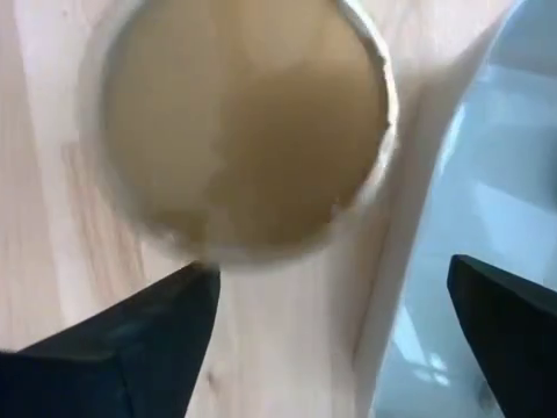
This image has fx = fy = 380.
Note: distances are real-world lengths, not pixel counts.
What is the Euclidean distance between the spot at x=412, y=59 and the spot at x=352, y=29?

1.2 in

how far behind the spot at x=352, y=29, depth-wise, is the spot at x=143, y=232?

1.1 in

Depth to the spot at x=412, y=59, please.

6.4 in

